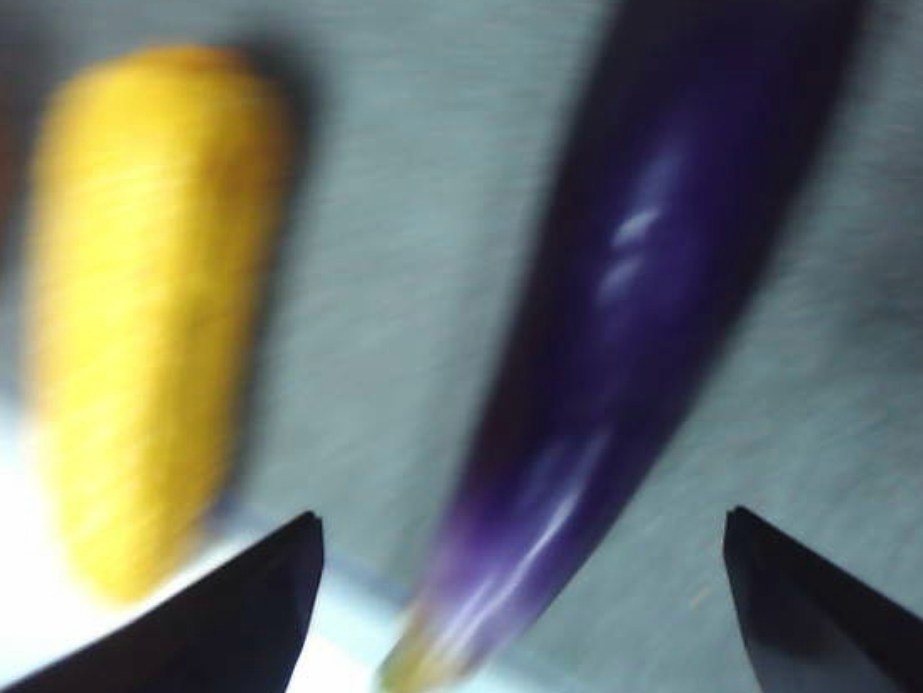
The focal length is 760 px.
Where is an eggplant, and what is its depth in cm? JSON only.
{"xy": [706, 105], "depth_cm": 14.6}
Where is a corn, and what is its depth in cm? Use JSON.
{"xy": [164, 144], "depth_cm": 16.7}
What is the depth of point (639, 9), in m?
0.160
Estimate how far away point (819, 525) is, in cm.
18.3
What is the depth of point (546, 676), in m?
0.207
